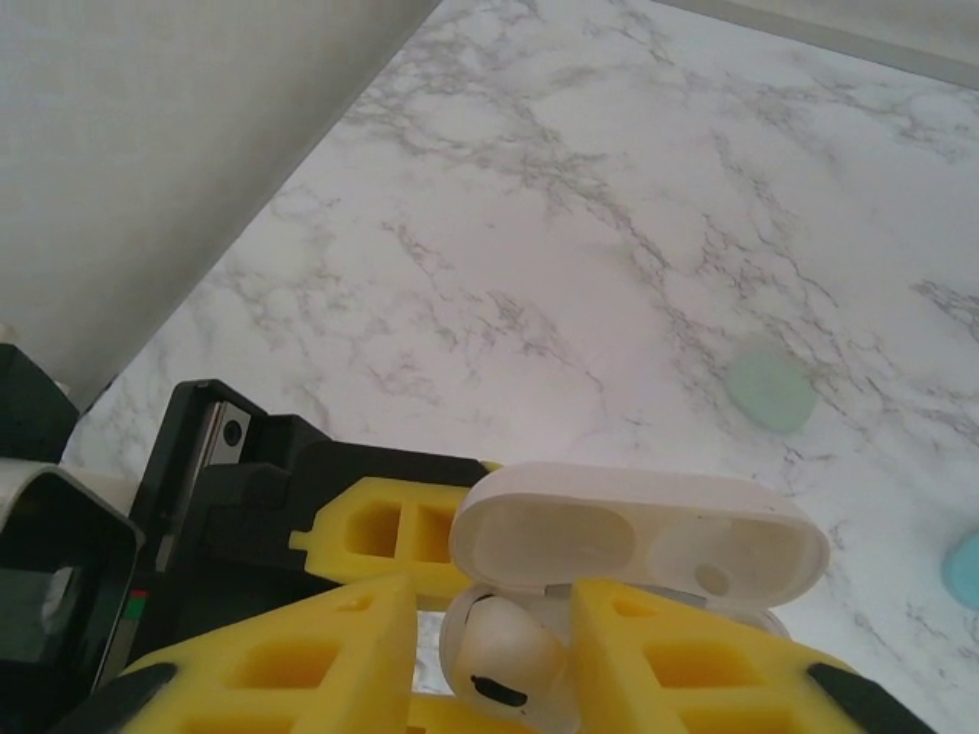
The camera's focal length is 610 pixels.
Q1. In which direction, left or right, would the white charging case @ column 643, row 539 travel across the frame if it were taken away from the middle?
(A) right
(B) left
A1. A

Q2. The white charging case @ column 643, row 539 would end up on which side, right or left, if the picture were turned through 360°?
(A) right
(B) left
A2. A

